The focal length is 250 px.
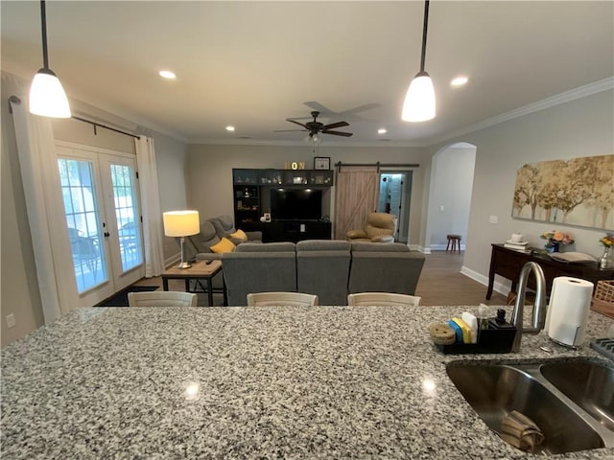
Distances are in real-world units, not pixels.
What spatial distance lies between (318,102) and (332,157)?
3029 mm

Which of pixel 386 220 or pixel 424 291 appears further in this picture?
pixel 386 220

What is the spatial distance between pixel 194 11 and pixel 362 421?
231 centimetres

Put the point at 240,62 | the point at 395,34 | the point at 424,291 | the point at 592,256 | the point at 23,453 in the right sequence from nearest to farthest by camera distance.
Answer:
the point at 23,453 < the point at 395,34 < the point at 240,62 < the point at 592,256 < the point at 424,291

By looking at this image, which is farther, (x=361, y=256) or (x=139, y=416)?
(x=361, y=256)

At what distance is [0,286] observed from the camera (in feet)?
7.36

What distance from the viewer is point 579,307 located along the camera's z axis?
41.6 inches

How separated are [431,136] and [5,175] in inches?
261

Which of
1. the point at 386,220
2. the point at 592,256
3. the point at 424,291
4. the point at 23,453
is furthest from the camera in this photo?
the point at 386,220

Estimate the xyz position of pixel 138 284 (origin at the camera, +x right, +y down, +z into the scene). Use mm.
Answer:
(-2805, 903, 4180)

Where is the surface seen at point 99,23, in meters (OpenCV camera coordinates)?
(-1.44, -1.43, 1.74)

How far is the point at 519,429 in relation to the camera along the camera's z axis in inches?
34.0

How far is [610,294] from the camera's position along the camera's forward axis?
1.73 m

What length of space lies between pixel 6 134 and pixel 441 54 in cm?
390

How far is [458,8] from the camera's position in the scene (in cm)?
153

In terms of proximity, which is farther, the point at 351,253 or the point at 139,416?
the point at 351,253

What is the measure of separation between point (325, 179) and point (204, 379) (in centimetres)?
562

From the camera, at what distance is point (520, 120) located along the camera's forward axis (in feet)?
11.6

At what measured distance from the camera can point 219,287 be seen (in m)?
3.42

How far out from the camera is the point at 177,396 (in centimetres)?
80

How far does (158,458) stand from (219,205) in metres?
6.09

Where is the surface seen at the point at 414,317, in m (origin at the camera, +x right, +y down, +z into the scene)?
(0.57, 0.47, 1.33)

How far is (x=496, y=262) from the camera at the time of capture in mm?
3557
